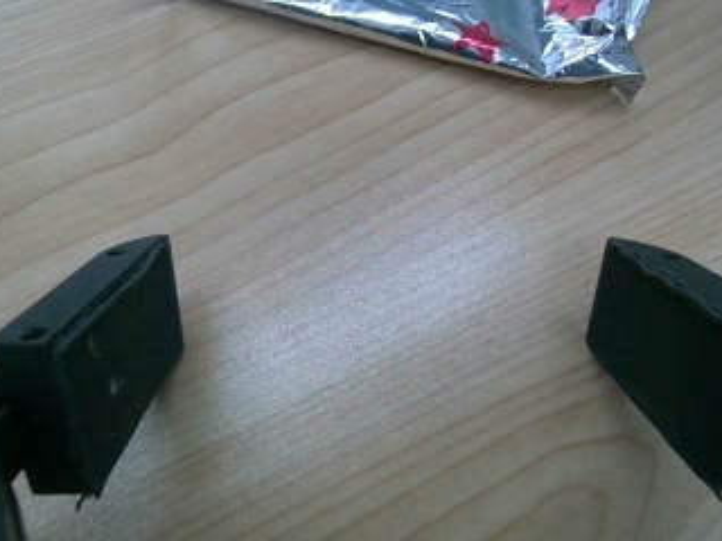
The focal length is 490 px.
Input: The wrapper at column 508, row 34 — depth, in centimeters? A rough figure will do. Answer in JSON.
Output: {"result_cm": 13}
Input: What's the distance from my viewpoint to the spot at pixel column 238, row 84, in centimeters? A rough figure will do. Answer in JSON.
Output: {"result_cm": 13}
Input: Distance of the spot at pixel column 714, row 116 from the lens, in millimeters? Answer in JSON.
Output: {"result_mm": 132}
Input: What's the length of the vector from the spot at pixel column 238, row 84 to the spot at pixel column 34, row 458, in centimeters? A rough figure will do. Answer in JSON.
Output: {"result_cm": 10}
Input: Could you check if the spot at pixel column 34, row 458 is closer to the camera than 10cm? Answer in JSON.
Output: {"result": true}
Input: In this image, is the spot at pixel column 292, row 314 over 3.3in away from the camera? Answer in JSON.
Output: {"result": true}
